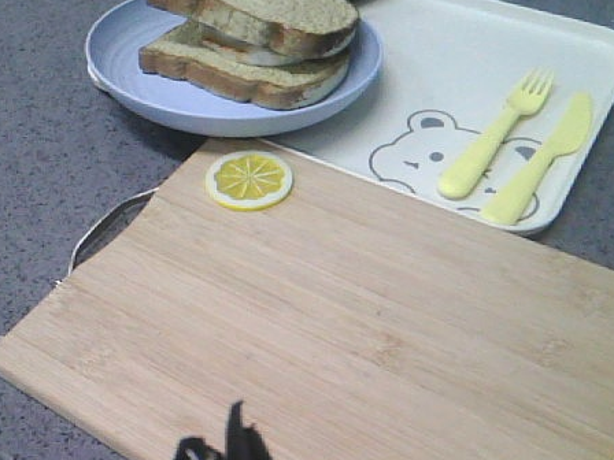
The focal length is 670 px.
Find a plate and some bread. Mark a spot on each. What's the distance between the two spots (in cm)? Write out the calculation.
Plate: pixel (188, 112), depth ≈ 45.4 cm
Bread: pixel (178, 56), depth ≈ 51.3 cm
Offset in the image plane ≈ 6.0 cm
Depth offset = 51.3 − 45.4 = 5.9 cm
Total distance = √(offset in the image plane² + depth offset²) = √(6.0² + 5.9²) = 8.4 cm
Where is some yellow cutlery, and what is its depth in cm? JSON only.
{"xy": [505, 208], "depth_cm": 43.8}
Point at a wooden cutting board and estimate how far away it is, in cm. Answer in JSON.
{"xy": [440, 373], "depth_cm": 35.3}
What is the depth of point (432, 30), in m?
0.583
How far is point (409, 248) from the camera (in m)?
0.409
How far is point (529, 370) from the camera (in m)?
0.350
